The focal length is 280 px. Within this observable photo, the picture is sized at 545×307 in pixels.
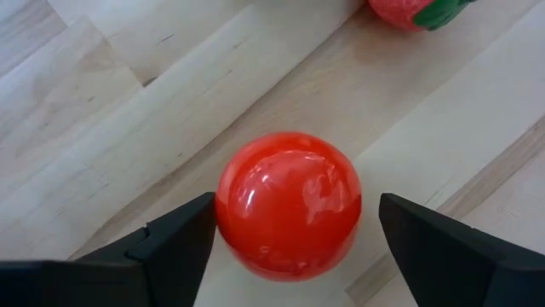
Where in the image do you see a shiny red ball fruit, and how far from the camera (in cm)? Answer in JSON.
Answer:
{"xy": [288, 205], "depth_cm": 8.5}

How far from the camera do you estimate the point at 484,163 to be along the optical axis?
133mm

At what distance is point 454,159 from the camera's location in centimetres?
13.2

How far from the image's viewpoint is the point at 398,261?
8.9cm

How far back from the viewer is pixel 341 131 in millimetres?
130

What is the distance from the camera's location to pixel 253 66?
129 millimetres

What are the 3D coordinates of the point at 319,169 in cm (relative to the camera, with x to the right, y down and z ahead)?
(1.4, 0.4, 8.8)

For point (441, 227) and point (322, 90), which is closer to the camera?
point (441, 227)

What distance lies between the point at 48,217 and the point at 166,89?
0.262 feet

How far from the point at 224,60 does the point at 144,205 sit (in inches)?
3.02

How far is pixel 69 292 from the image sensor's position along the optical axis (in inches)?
1.43

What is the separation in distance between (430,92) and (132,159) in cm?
14.5

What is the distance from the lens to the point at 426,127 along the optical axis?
13.2 centimetres

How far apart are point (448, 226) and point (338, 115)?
69 mm

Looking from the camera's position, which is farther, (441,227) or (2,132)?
(2,132)

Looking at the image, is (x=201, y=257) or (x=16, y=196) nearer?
(x=201, y=257)

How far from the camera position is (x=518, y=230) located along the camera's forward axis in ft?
0.435

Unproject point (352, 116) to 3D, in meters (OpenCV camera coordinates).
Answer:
(0.037, -0.019, 0.131)
